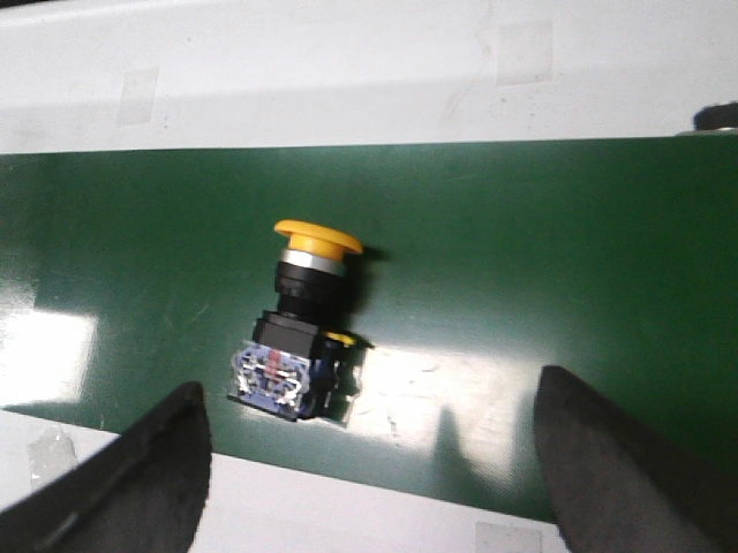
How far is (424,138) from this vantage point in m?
0.342

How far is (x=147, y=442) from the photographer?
0.289 ft

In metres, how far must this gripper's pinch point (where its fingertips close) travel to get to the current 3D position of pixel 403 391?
0.124

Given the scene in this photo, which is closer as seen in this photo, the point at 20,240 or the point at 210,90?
the point at 20,240

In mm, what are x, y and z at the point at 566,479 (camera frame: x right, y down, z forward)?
(35, 38, 100)

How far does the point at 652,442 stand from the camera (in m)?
0.083

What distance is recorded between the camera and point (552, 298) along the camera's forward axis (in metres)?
0.226

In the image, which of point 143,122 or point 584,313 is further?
point 143,122

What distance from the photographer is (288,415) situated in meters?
0.220

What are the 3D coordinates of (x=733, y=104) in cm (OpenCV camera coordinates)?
(15.8, -6.8, 24.6)

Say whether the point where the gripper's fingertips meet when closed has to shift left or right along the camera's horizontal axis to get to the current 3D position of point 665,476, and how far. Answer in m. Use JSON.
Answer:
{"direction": "right", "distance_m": 0.036}

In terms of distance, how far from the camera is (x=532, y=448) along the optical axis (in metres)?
0.216

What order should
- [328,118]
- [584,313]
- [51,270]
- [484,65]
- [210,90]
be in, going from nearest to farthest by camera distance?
[584,313], [51,270], [484,65], [328,118], [210,90]

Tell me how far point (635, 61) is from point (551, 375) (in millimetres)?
266

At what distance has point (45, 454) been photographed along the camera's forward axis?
14.61 inches

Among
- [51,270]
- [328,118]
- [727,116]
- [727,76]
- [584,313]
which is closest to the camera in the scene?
[584,313]

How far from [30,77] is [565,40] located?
0.413 meters

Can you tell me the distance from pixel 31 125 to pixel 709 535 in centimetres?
51.7

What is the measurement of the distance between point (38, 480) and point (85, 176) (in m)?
0.201

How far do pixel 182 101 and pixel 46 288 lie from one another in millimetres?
169

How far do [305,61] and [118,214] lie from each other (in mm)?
163

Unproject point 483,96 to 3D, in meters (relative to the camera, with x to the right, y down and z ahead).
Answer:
(0.070, -0.099, 0.337)

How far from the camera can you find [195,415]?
0.337 feet

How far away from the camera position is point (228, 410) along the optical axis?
261 millimetres

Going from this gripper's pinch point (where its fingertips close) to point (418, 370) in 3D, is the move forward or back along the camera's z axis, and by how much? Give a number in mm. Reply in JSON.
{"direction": "forward", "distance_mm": 121}

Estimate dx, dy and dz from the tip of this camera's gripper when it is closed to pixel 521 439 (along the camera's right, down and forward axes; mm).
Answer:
(57, 36, 102)

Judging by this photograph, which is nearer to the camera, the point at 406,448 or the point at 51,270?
the point at 406,448
